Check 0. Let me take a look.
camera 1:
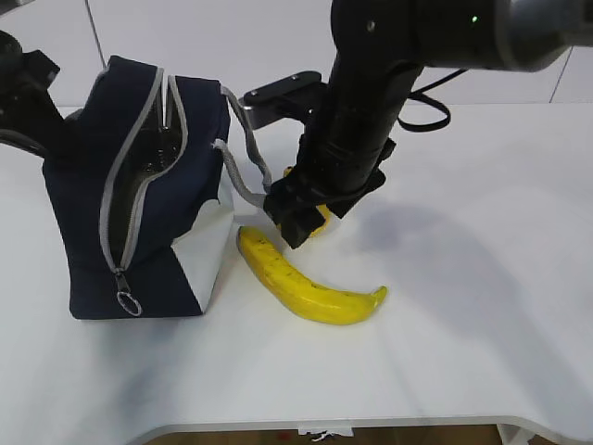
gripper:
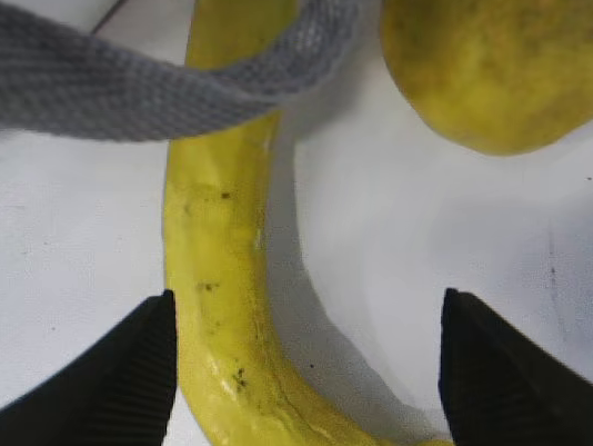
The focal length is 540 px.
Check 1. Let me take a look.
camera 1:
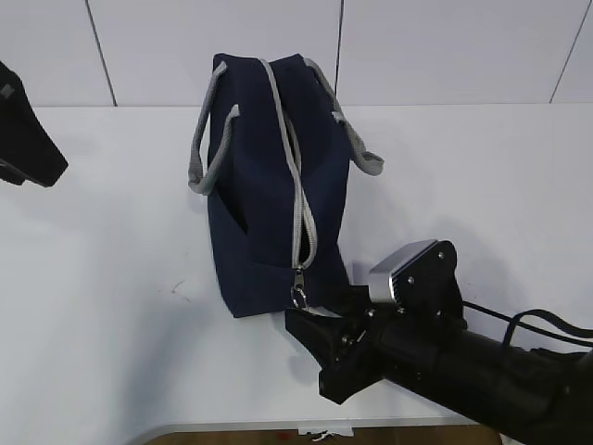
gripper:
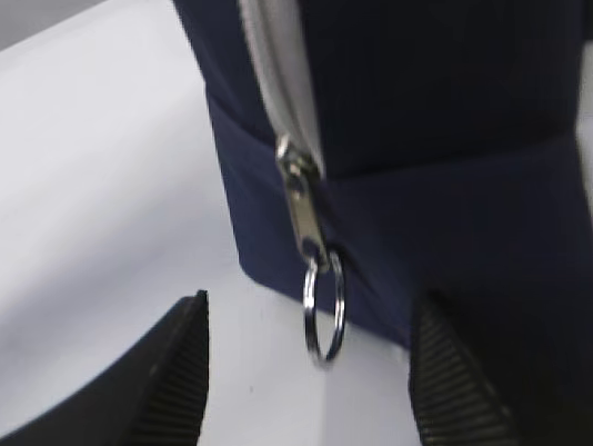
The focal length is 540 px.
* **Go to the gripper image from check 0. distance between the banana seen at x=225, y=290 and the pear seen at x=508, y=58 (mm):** 111
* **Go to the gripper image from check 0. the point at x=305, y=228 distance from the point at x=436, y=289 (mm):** 57
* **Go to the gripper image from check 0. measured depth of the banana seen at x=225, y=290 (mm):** 183
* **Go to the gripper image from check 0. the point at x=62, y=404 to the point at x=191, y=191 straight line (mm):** 107
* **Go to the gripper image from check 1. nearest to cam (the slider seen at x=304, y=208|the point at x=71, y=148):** slider seen at x=304, y=208
